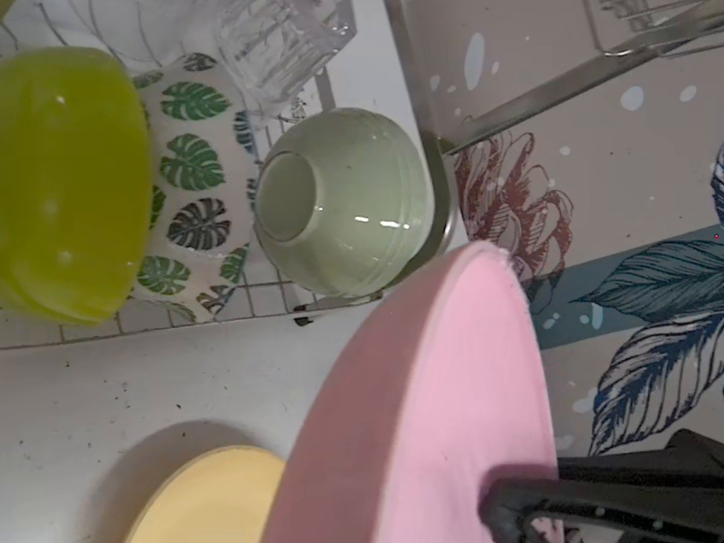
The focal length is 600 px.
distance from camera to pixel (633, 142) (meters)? 0.768
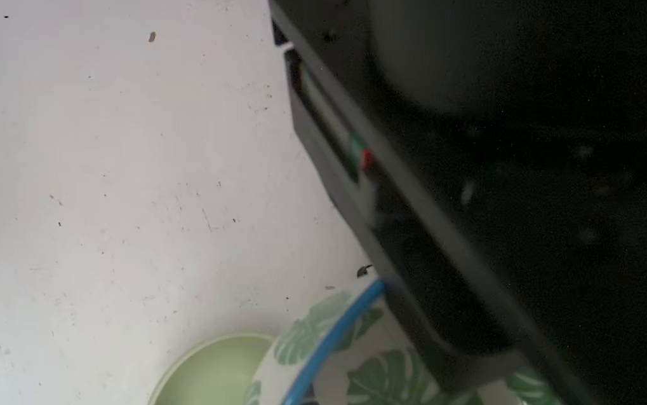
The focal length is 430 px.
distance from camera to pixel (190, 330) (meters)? 0.277
